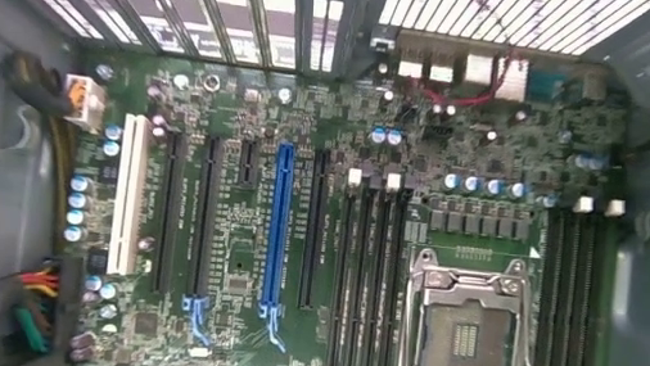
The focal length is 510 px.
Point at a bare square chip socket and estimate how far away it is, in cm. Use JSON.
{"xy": [464, 334], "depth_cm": 29.7}
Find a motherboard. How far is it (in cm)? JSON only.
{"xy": [310, 251], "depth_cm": 28.8}
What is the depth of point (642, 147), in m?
0.295
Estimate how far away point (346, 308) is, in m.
0.292
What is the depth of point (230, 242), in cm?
28.6
